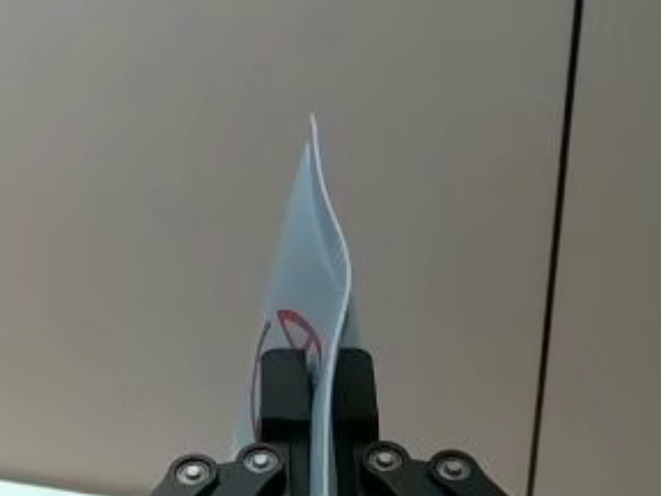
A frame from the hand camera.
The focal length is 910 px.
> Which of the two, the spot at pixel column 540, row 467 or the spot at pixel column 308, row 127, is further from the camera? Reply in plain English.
Of the spot at pixel column 540, row 467 and the spot at pixel column 308, row 127, the one farther from the camera is the spot at pixel column 540, row 467.
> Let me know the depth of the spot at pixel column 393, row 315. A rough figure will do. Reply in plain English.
The estimated depth of the spot at pixel column 393, row 315 from the camera is 22 inches.
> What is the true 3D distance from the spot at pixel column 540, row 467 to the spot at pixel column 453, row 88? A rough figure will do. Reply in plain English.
As the crow flies, the spot at pixel column 540, row 467 to the spot at pixel column 453, row 88 is 10 inches.
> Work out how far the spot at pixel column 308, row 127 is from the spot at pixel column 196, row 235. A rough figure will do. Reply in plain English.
The vector from the spot at pixel column 308, row 127 to the spot at pixel column 196, row 235 has a length of 4 inches.
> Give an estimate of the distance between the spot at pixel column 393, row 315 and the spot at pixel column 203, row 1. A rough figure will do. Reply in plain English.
Taking depth into account, the spot at pixel column 393, row 315 and the spot at pixel column 203, row 1 are 8 inches apart.
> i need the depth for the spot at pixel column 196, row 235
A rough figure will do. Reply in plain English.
Along the camera's viewing axis, the spot at pixel column 196, row 235 is 21 inches out.
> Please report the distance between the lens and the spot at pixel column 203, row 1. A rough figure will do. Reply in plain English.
As far as I can tell, the spot at pixel column 203, row 1 is 19 inches from the camera.
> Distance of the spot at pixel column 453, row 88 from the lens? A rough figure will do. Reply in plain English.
The camera sees the spot at pixel column 453, row 88 at a depth of 19 inches.
